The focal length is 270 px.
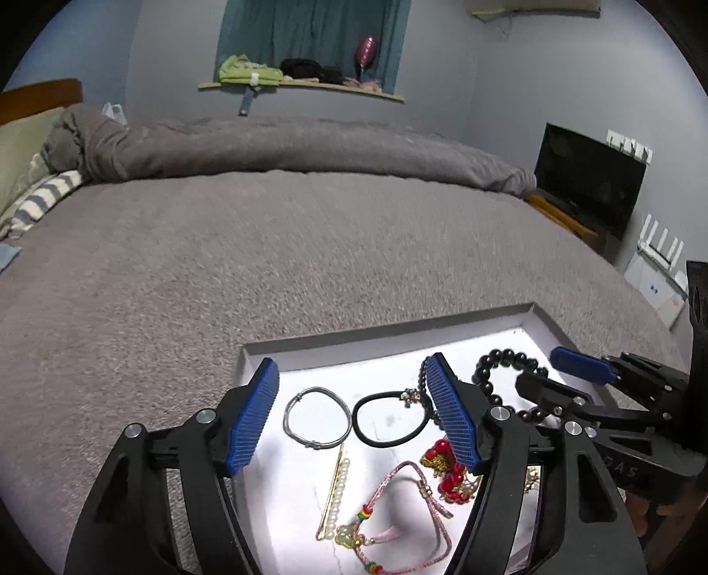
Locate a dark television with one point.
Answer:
(589, 182)

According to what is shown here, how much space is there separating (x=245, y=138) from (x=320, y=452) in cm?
69.2

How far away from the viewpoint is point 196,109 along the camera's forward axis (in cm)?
140.7

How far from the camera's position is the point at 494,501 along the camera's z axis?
43 mm

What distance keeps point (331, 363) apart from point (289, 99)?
6.857 ft

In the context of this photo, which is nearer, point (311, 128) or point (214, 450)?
point (214, 450)

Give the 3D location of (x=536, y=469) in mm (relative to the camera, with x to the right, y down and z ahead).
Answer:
(137, 134, 138)

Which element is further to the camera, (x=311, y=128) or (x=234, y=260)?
(x=311, y=128)

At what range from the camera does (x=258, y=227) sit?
0.381 m

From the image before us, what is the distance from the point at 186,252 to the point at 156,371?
187 mm

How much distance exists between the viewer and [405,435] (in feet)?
0.549

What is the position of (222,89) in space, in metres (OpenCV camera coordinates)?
(-0.947, -1.462, 1.385)

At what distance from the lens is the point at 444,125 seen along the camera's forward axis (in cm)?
202.5

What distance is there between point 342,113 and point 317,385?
7.071 ft

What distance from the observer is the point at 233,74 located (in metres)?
1.312

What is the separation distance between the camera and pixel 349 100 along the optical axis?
1.729 metres

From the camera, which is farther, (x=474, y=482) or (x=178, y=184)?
(x=178, y=184)

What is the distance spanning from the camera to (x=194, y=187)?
0.494m
